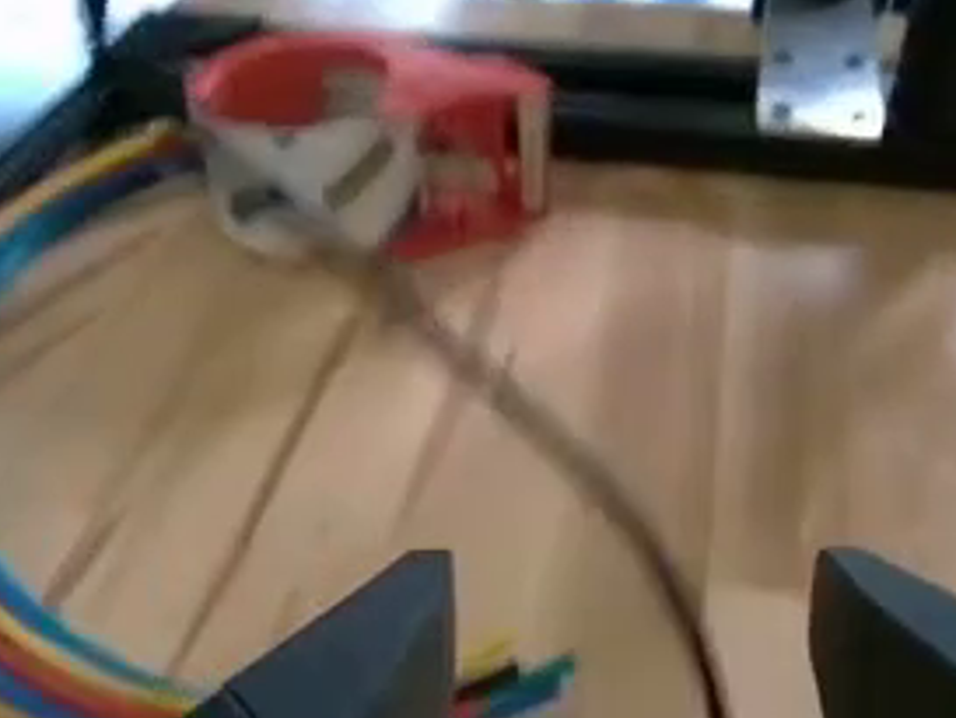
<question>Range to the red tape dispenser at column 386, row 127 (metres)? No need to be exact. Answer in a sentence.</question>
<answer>In camera coordinates, the red tape dispenser at column 386, row 127 has a depth of 0.40 m.</answer>
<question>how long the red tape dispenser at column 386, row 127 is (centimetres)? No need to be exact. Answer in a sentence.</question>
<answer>Taking its longest dimension, the red tape dispenser at column 386, row 127 measures about 12 cm.</answer>
